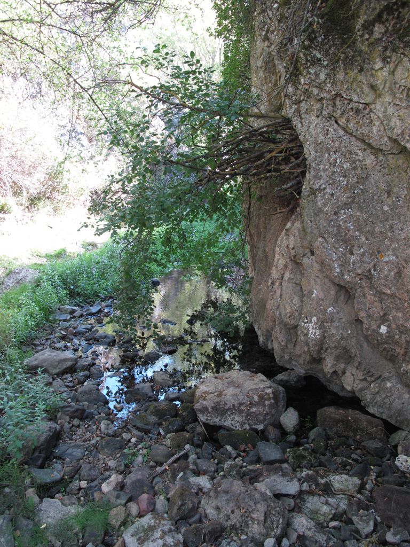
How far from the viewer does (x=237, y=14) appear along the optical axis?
6.46 metres

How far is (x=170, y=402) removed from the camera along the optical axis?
484cm

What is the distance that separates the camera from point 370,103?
11.8 ft

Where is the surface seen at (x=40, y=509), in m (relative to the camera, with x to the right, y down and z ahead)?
(-1.25, 1.79, 3.19)

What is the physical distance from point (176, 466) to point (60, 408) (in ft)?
5.32

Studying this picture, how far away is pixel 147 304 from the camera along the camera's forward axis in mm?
6422

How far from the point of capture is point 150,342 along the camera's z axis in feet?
22.0

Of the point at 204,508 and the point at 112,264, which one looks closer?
the point at 204,508

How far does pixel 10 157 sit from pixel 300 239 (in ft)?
36.6

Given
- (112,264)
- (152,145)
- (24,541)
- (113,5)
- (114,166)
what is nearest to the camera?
(24,541)

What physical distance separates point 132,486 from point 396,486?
6.90 ft

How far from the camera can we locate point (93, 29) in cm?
723

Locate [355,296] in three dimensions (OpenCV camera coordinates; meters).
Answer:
(1.43, 0.22, 3.99)

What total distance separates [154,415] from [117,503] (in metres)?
1.32

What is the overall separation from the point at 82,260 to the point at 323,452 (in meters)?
7.33

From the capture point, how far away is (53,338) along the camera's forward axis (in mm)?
6734

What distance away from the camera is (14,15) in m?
7.10

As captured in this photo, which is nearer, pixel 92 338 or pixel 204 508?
pixel 204 508

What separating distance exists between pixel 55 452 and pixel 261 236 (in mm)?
3790

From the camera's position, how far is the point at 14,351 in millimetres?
5375

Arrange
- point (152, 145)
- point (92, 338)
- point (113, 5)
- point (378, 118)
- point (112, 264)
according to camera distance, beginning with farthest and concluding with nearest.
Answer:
point (112, 264) → point (92, 338) → point (113, 5) → point (152, 145) → point (378, 118)

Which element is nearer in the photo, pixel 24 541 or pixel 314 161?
pixel 24 541

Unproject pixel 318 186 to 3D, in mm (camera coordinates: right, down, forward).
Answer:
(1102, -848, 4078)
